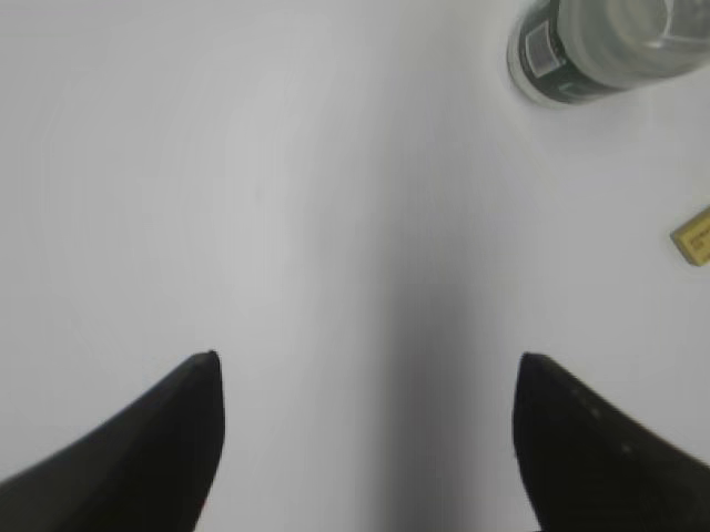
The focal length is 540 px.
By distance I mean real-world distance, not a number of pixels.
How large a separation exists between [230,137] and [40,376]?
178 mm

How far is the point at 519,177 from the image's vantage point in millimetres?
304

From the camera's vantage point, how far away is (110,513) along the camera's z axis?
2.78 inches

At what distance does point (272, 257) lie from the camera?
31.1 centimetres

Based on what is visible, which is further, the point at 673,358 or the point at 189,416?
the point at 673,358

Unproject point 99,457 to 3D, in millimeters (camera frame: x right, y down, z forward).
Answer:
(-36, 30, 78)

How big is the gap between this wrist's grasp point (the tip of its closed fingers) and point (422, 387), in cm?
21.0

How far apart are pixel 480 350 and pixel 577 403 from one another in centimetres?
23.0

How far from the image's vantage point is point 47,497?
0.220 feet

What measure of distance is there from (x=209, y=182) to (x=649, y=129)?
244 mm

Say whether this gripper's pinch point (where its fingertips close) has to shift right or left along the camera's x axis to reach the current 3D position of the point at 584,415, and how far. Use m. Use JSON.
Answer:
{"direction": "right", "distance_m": 0.035}

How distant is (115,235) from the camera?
309mm

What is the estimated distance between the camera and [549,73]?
24.7 cm

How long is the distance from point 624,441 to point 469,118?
24.0 cm

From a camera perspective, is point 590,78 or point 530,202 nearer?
point 590,78

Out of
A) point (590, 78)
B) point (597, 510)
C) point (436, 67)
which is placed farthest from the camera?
point (436, 67)

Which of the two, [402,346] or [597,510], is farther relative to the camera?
[402,346]

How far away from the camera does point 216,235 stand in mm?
309

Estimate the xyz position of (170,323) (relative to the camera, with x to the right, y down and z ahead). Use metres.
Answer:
(-0.107, 0.044, 0.316)

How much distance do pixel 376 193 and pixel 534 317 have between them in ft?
0.380

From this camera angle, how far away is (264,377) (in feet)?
1.052

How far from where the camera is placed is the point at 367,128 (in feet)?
0.986

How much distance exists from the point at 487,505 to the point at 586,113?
23.6 centimetres

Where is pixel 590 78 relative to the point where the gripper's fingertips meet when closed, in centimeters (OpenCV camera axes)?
(9.4, -10.5, 10.5)

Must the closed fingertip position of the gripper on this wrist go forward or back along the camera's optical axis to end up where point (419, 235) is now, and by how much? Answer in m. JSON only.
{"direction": "forward", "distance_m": 0.189}

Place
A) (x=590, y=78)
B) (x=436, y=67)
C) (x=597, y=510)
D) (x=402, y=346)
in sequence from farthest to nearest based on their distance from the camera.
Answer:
(x=402, y=346) > (x=436, y=67) > (x=590, y=78) > (x=597, y=510)

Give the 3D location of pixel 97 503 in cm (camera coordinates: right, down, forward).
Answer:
(-3.2, 3.1, 6.7)
